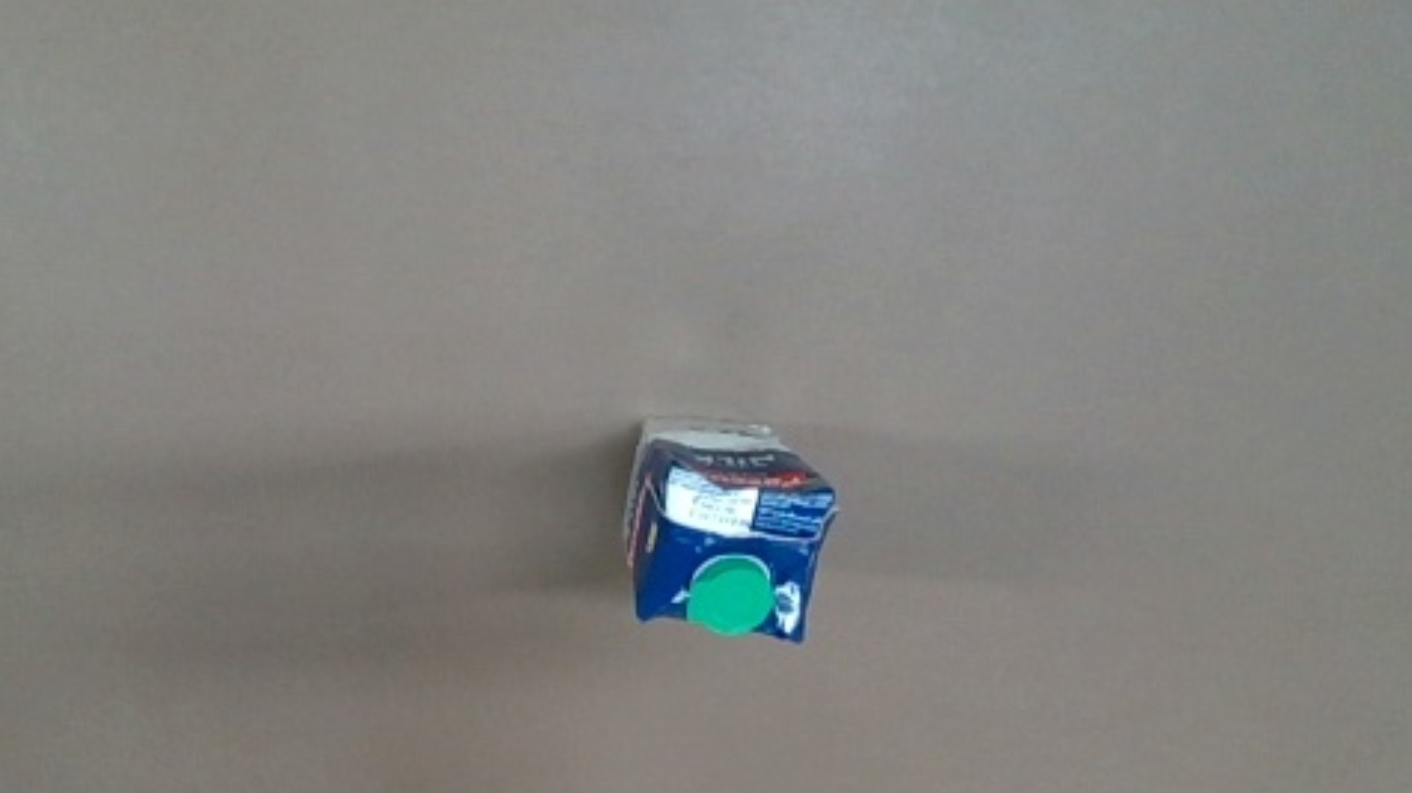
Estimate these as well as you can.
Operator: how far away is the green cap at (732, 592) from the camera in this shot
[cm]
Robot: 45.3 centimeters
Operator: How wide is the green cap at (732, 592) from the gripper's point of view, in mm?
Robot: 32 millimeters
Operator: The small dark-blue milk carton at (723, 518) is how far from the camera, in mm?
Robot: 451 millimeters
